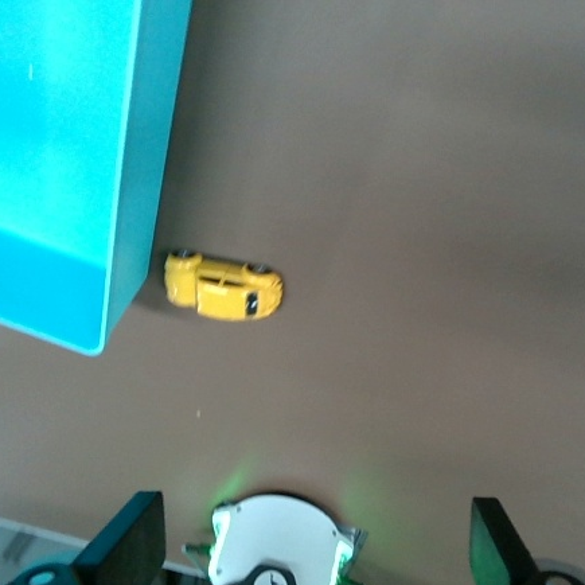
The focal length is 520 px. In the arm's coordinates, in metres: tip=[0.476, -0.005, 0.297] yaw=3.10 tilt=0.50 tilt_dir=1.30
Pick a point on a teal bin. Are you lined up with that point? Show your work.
Teal bin: at (46, 97)
Going straight down, the gripper lands at: (382, 201)
Offset right in the picture ≈ -0.265 m
Offset up in the picture ≈ 0.079 m
Picture right, in the arm's axes = (cos(yaw), sin(yaw)) = (cos(3.10), sin(3.10)) = (-0.999, 0.042)
Picture up, in the arm's axes = (-sin(yaw), cos(yaw)) = (-0.042, -0.999)
Move = offset right × picture right + offset up × picture up = -0.265 × (-0.999, 0.042) + 0.079 × (-0.042, -0.999) = (0.261, -0.090) m
Goal = tip + move = (0.476, -0.005) + (0.261, -0.090) = (0.737, -0.095) m
Length of the move = √(0.261² + (-0.090)²) = 0.276 m
Lined up (within 0.02 m)? 0.276 ≥ 0.02, so no
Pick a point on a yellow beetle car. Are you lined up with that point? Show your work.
Yellow beetle car: at (226, 289)
Going straight down, the gripper lands at: (382, 201)
Offset right in the picture ≈ -0.130 m
Offset up in the picture ≈ -0.070 m
Picture right, in the arm's axes = (cos(yaw), sin(yaw)) = (cos(3.10), sin(3.10)) = (-0.999, 0.042)
Picture up, in the arm's axes = (-sin(yaw), cos(yaw)) = (-0.042, -0.999)
Move = offset right × picture right + offset up × picture up = -0.130 × (-0.999, 0.042) + (-0.070) × (-0.042, -0.999) = (0.133, 0.064) m
Goal = tip + move = (0.476, -0.005) + (0.133, 0.064) = (0.609, 0.059) m
Length of the move = √(0.133² + 0.064²) = 0.148 m
Lined up (within 0.02 m)? 0.148 ≥ 0.02, so no
